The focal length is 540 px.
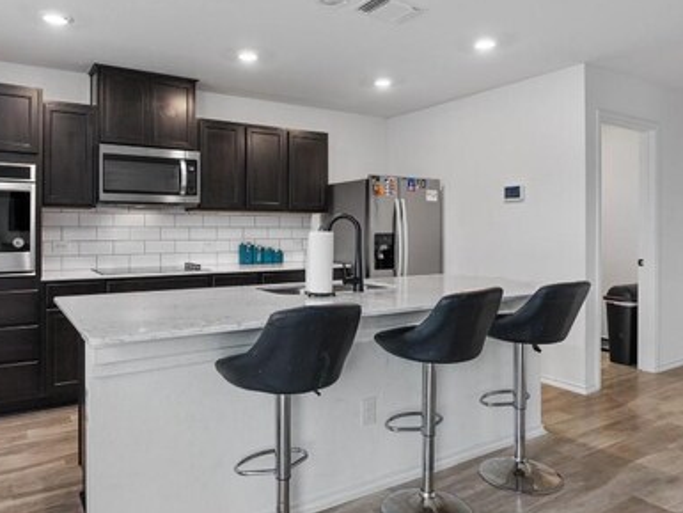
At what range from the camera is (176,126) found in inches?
163

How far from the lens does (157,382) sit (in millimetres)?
1965

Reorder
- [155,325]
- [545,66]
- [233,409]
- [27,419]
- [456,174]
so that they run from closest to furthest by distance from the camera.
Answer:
[155,325] → [233,409] → [27,419] → [545,66] → [456,174]

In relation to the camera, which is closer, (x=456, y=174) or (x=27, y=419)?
(x=27, y=419)

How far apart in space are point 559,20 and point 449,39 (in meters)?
0.64

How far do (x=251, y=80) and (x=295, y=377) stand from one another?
3224mm

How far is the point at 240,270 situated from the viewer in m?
4.38

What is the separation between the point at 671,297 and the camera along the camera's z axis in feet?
15.8

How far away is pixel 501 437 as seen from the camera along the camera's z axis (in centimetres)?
312

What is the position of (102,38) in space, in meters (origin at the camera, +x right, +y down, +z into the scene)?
(-1.51, -1.37, 3.30)

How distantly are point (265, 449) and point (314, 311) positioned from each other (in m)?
0.82

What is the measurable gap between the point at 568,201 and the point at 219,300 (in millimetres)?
2887

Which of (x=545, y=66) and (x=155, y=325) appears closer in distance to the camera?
(x=155, y=325)

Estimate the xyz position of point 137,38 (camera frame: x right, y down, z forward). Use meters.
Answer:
(-1.29, -1.37, 3.32)

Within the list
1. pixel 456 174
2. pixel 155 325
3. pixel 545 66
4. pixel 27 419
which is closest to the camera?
pixel 155 325

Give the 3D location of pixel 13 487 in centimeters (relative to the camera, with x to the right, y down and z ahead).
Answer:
(-155, 109, 252)

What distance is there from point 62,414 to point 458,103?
13.4 feet

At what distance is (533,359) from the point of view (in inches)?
124

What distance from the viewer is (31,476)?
2.63 meters

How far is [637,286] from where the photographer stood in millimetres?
4876

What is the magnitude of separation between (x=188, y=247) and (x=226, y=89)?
1.41 meters

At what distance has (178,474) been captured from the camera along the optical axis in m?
2.03
